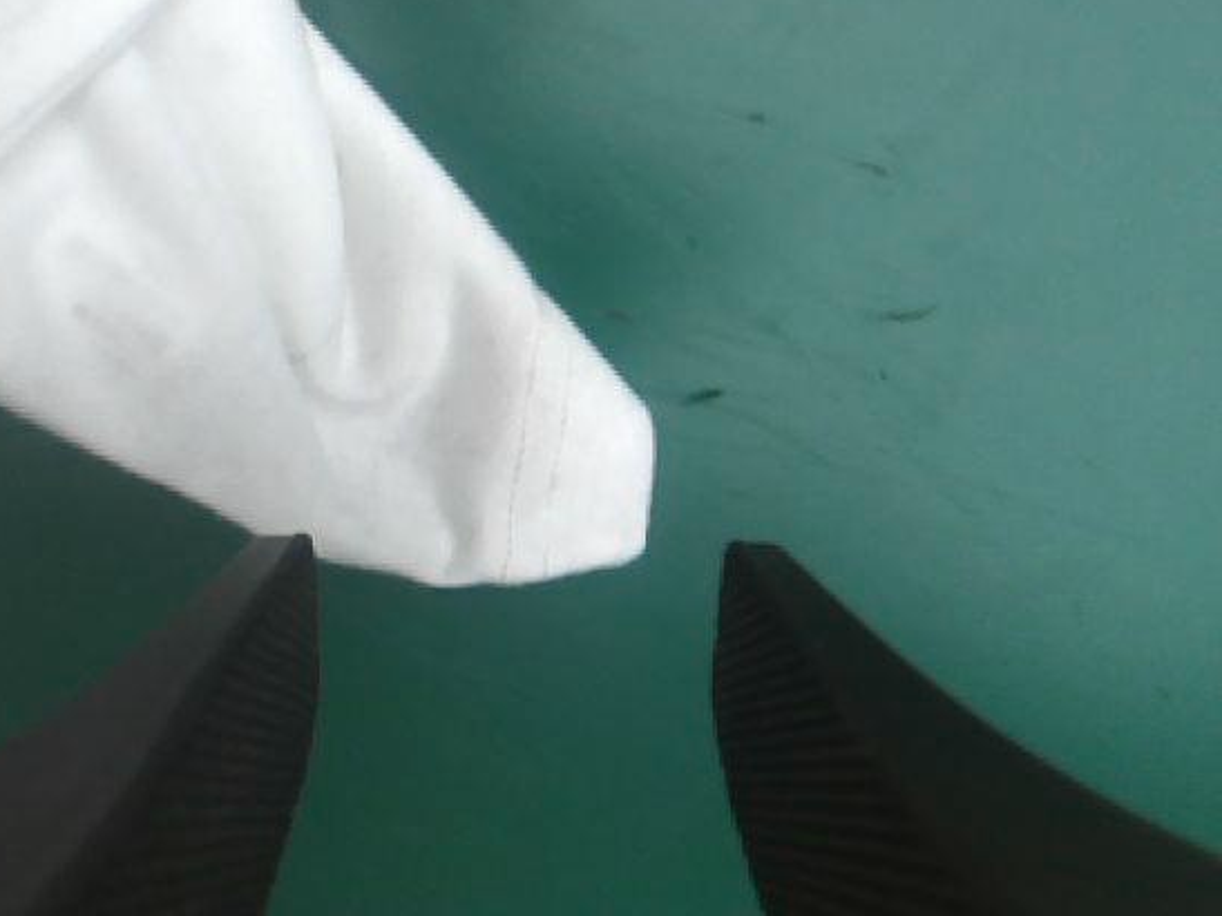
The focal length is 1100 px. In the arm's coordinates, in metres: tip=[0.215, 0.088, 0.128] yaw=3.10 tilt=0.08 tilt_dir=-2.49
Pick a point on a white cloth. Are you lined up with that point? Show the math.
White cloth: at (101, 199)
Where the gripper would land: (498, 478)
Gap right in the image ≈ -0.050 m
Gap up in the image ≈ 0.040 m
Image right, in the arm's axes = (cos(yaw), sin(yaw)) = (cos(3.10), sin(3.10)) = (-0.999, 0.042)
Image up, in the arm's axes = (-sin(yaw), cos(yaw)) = (-0.042, -0.999)
Move = gap right × image right + gap up × image up = -0.050 × (-0.999, 0.042) + 0.040 × (-0.042, -0.999) = (0.048, -0.042) m
Target = tip + move = (0.215, 0.088) + (0.048, -0.042) = (0.263, 0.046) m
Length of the move = √(0.048² + (-0.042)²) = 0.064 m
Lined up (within 0.02 m)? 0.064 ≥ 0.02, so no
